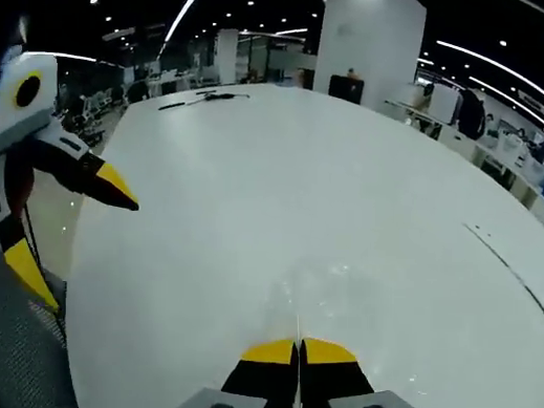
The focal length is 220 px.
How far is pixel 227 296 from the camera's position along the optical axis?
0.583 ft

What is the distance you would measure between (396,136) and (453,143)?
5.220 ft

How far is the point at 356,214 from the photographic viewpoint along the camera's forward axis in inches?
10.99

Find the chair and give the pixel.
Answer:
[3,371]

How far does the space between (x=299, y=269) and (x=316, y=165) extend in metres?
0.235

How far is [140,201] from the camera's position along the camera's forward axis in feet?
0.922

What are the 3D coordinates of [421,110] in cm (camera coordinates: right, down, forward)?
(158.7, -109.0, 185.4)

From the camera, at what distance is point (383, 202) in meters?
0.308

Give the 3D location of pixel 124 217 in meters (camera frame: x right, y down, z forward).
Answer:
(-0.203, 0.012, 0.253)

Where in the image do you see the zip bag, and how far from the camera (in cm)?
(312, 287), 18.8 cm

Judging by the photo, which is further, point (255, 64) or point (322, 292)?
point (255, 64)

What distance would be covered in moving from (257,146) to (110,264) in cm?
34.5

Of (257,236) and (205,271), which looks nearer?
(205,271)

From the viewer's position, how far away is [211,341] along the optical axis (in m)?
0.143

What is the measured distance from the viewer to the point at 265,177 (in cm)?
34.2

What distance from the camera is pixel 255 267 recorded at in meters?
0.204

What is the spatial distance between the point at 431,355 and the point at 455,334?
44mm

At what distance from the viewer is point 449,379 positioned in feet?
0.319

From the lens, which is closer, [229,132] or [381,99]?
[229,132]
